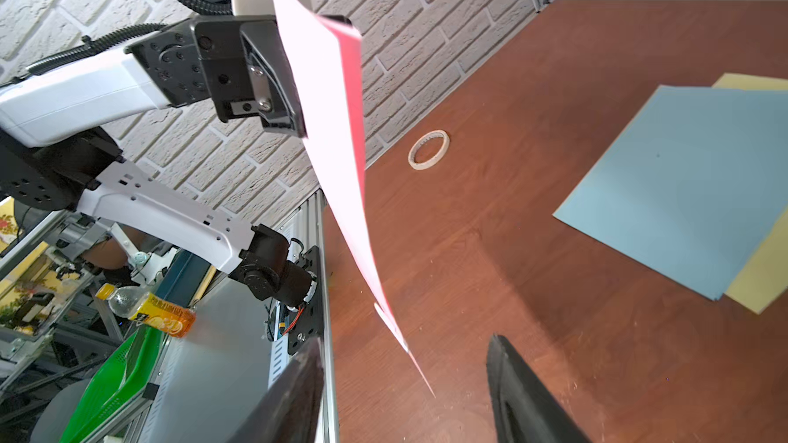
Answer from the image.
How far across, left or right, is the light blue sheet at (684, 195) from the jaws? Use centimetres. Right 26.2 cm.
If I'm looking through this camera, how far away is the light blue sheet? Use centimetres. 28.1 cm.
